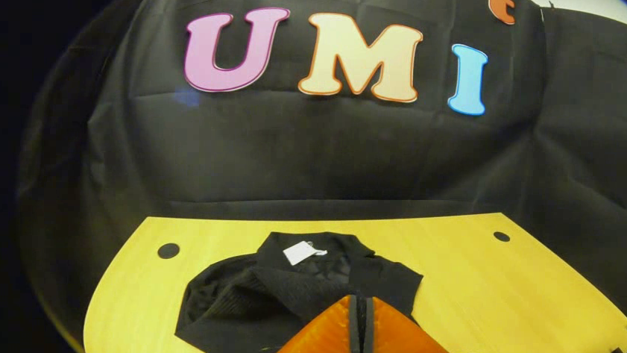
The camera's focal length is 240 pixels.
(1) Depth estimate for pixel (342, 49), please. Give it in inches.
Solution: 21.8 in
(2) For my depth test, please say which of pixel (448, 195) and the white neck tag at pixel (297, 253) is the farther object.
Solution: Pixel (448, 195)
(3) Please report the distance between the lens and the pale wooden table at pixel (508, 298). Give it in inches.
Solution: 10.0 in
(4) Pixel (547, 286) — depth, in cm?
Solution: 25.5 cm
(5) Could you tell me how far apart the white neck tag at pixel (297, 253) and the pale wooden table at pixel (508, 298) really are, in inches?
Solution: 15.9 in
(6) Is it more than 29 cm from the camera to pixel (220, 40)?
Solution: Yes
